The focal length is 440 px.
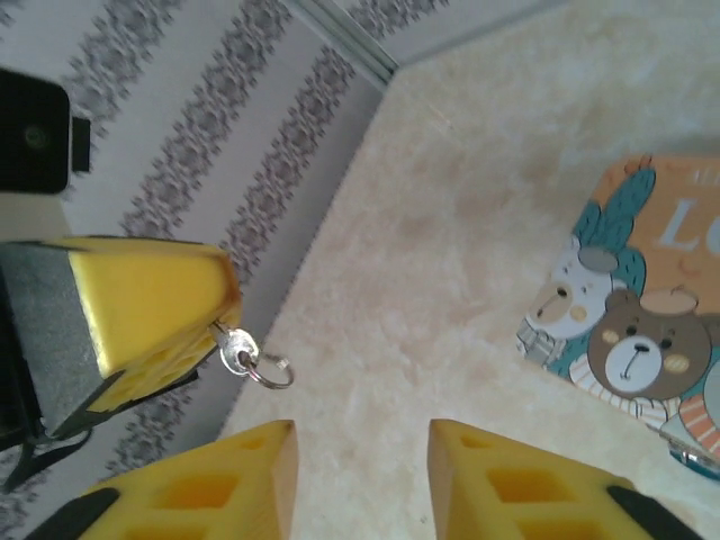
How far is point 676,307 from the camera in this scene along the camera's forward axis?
0.196 metres

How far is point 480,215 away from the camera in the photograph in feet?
1.388

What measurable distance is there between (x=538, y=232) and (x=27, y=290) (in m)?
0.341

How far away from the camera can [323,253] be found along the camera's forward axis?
0.635 metres

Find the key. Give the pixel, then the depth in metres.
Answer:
(237, 352), 0.129 metres

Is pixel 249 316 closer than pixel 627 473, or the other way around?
pixel 627 473

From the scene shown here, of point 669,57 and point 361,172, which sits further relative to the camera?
point 361,172

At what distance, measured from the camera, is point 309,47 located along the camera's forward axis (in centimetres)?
70.8

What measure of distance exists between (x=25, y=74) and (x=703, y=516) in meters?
0.347

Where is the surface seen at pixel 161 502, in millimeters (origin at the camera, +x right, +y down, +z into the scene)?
(-29, 33, 64)

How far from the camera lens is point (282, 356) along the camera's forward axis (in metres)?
0.597

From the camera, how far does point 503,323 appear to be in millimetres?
351

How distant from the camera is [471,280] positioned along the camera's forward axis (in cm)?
39.7

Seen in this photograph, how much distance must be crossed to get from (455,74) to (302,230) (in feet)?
1.095

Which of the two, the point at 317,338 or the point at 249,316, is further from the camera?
the point at 249,316

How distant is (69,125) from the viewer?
167mm

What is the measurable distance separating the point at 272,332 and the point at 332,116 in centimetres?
37.2

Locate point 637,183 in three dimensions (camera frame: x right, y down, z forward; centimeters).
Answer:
(14.8, -4.9, 23.4)
